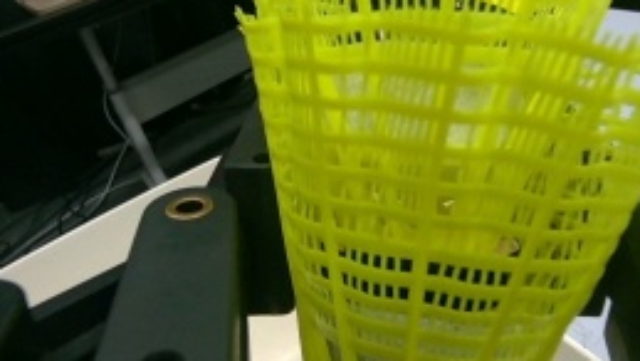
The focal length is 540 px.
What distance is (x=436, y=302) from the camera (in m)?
0.069

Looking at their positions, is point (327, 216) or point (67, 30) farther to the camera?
point (67, 30)

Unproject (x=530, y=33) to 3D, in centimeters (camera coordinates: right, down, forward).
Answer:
(2.1, -1.5, 5.2)

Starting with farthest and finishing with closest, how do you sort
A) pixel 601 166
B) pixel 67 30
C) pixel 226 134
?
1. pixel 226 134
2. pixel 67 30
3. pixel 601 166

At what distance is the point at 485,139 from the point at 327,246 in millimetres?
25

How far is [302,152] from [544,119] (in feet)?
0.094

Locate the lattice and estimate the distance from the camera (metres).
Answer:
[438, 255], 0.066 metres

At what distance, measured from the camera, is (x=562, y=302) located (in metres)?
0.070

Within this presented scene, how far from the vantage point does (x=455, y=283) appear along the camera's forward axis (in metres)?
0.067

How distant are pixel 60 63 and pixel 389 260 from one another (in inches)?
63.66

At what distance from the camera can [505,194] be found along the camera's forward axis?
0.062 metres

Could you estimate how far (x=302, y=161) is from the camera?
6.7 cm

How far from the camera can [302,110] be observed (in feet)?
0.210

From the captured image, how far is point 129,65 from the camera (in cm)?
169.5

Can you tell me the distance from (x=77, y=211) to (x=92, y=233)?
1.684 metres

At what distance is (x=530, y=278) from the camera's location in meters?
0.068

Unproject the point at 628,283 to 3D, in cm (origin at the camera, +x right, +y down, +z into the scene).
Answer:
(4.5, 1.5, 7.6)

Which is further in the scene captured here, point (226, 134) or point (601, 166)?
point (226, 134)
